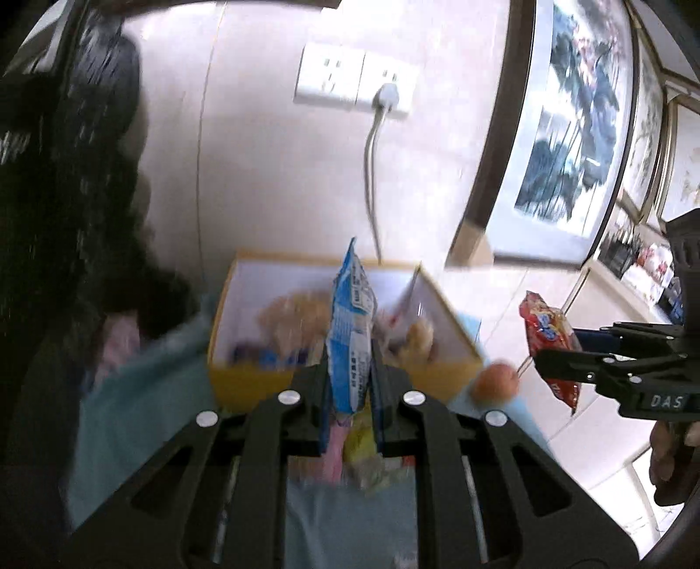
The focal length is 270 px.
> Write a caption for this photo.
A gripper holds up a blue and white packet in front of an open box on a cloth-covered table.
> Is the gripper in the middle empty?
No, it's holding a packet.
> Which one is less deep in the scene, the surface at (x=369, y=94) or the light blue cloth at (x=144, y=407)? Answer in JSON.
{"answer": "light blue cloth at (x=144, y=407)"}
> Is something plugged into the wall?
Yes, a plug with a cord.
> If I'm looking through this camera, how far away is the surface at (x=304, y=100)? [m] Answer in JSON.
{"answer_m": 0.31}
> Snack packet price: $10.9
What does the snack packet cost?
The snack packet costs $10.9.
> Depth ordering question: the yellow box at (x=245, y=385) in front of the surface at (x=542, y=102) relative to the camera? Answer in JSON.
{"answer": true}
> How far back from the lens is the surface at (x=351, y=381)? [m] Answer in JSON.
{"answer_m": 0.10}
